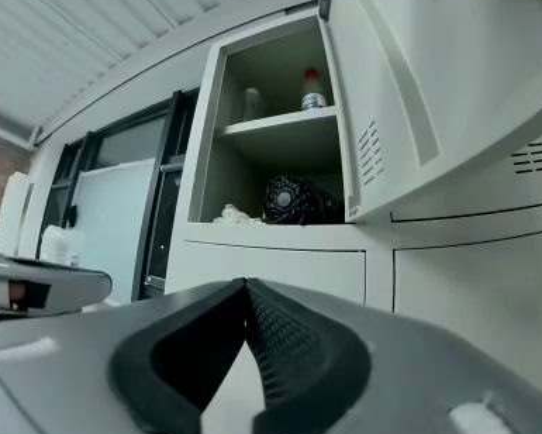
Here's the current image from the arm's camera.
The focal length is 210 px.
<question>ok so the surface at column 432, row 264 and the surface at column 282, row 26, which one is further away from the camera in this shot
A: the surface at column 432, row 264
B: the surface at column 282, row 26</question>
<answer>B</answer>
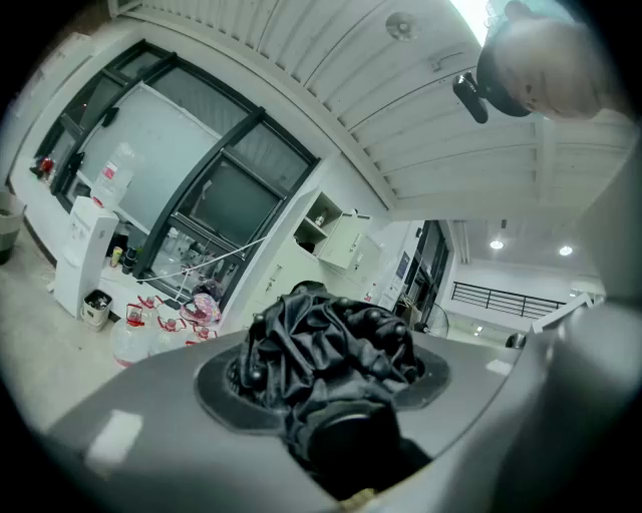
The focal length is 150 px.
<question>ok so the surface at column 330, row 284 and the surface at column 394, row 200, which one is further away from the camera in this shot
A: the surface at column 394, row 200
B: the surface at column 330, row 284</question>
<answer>A</answer>
